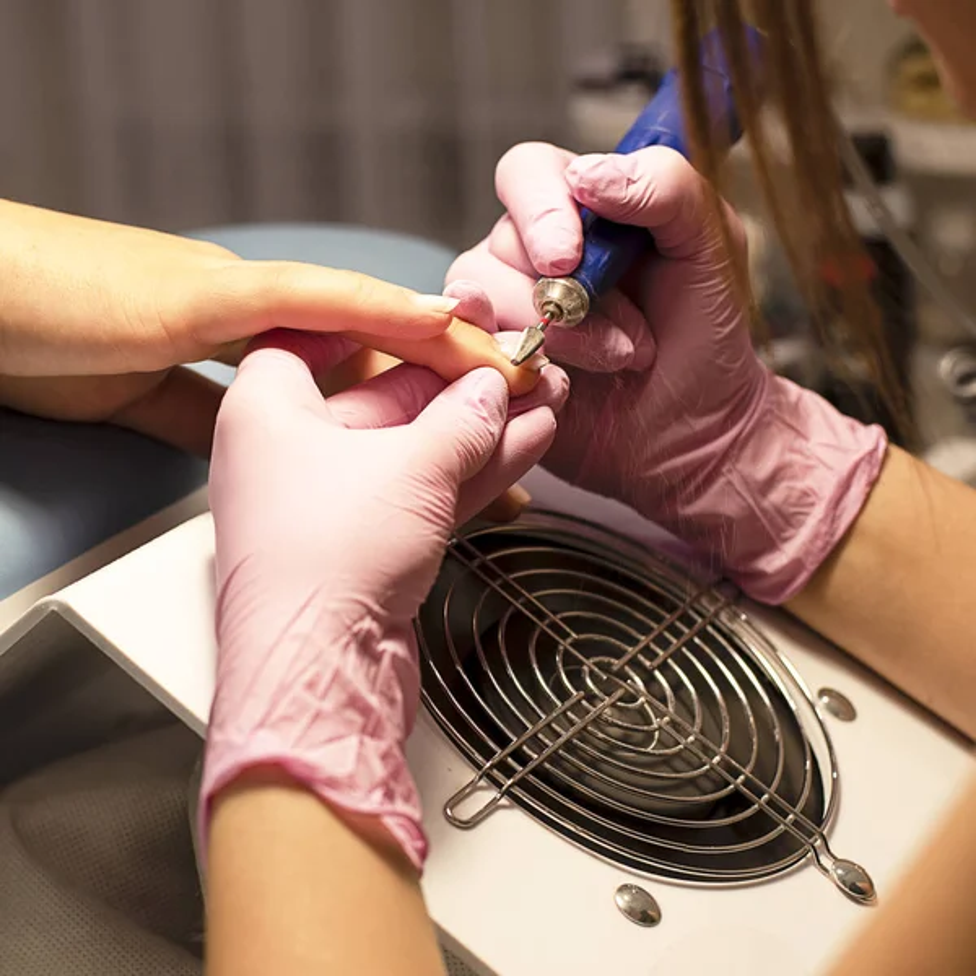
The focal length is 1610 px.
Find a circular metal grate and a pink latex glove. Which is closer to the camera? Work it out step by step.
Circular metal grate: at (623, 708), depth: about 62.3 cm
Pink latex glove: at (342, 560), depth: about 53.0 cm
Compare the depths: 53.0 < 62.3
Closer: pink latex glove
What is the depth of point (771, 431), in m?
0.693
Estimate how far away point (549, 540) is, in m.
0.672
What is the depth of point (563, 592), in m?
0.653
